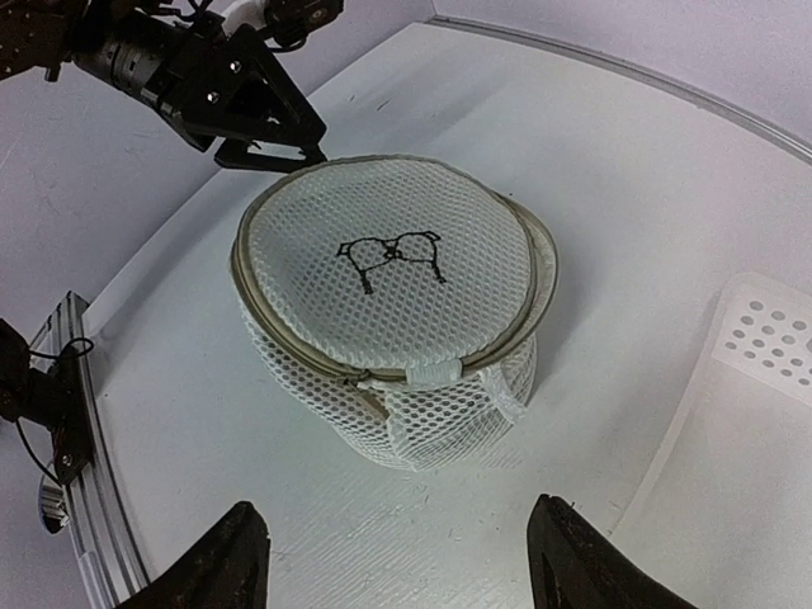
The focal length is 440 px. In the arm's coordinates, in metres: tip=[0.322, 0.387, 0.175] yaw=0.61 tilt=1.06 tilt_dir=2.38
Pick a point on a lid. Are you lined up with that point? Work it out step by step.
Lid: at (387, 269)
Going straight down, the gripper lands at: (499, 537)
Offset right in the picture ≈ -0.025 m
Offset up in the picture ≈ 0.120 m
Picture right, in the arm's axes = (cos(yaw), sin(yaw)) = (cos(0.61), sin(0.61)) = (0.820, 0.573)
Picture up, in the arm's axes = (-sin(yaw), cos(yaw)) = (-0.573, 0.820)
Move = offset right × picture right + offset up × picture up = -0.025 × (0.820, 0.573) + 0.120 × (-0.573, 0.820) = (-0.089, 0.084) m
Goal = tip + move = (0.322, 0.387) + (-0.089, 0.084) = (0.233, 0.471) m
Length of the move = √((-0.089)² + 0.084²) = 0.122 m
Lined up (within 0.02 m)? 0.122 ≥ 0.02, so no
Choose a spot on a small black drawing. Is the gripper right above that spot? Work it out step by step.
Small black drawing: at (368, 253)
Going straight down, the gripper lands at: (499, 537)
Offset right in the picture ≈ -0.033 m
Offset up in the picture ≈ 0.131 m
Picture right, in the arm's axes = (cos(yaw), sin(yaw)) = (cos(0.61), sin(0.61)) = (0.820, 0.573)
Picture up, in the arm's axes = (-sin(yaw), cos(yaw)) = (-0.573, 0.820)
Move = offset right × picture right + offset up × picture up = -0.033 × (0.820, 0.573) + 0.131 × (-0.573, 0.820) = (-0.102, 0.089) m
Goal = tip + move = (0.322, 0.387) + (-0.102, 0.089) = (0.220, 0.476) m
Length of the move = √((-0.102)² + 0.089²) = 0.135 m
Lined up (within 0.02 m)? 0.135 ≥ 0.02, so no
